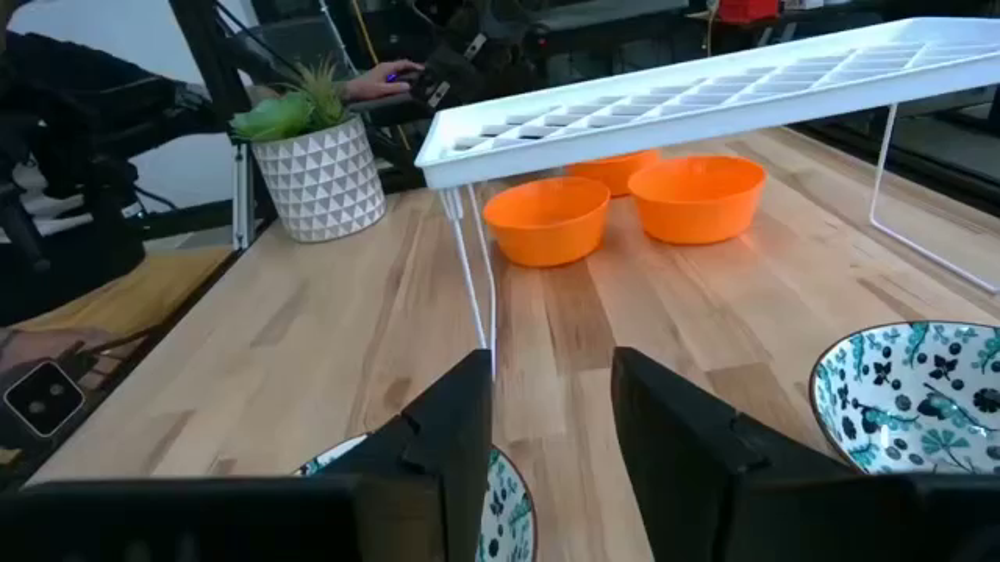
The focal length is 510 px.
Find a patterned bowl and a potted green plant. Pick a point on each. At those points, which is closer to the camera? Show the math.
Patterned bowl: at (903, 384), depth ≈ 23.3 cm
Potted green plant: at (303, 133), depth ≈ 59.2 cm
Compare the depths: 23.3 < 59.2
Closer to the camera: patterned bowl
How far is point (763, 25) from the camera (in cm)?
212.7
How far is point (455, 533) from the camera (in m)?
0.067
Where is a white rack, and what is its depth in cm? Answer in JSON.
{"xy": [758, 80], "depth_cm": 31.2}
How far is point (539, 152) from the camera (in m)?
0.255
